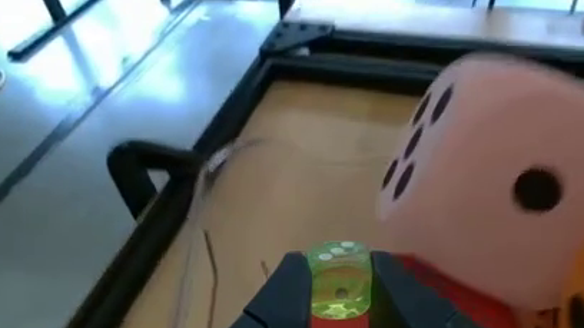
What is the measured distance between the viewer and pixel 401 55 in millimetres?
454

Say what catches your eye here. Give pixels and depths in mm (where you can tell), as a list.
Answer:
- pink die (507, 166): 160 mm
- tiny green see-through bead (341, 282)

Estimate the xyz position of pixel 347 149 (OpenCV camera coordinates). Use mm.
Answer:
(45, -11, 384)

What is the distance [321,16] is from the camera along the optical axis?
0.514m

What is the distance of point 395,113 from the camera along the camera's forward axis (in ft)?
1.341

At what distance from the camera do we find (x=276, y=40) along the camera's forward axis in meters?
0.468

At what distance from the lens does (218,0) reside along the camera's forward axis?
8.743 feet

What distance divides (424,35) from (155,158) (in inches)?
11.26

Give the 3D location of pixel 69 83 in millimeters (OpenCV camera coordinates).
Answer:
(-1038, -371, 2152)

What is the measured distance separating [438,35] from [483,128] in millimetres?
329

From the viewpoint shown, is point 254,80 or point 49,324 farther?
point 49,324

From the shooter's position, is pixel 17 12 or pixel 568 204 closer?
pixel 568 204

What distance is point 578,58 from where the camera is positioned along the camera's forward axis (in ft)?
1.343

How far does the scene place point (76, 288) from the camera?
1328 millimetres

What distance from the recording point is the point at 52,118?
196.1 cm

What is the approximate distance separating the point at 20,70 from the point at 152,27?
2.245ft

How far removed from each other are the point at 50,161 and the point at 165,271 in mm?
1677

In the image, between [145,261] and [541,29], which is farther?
[541,29]
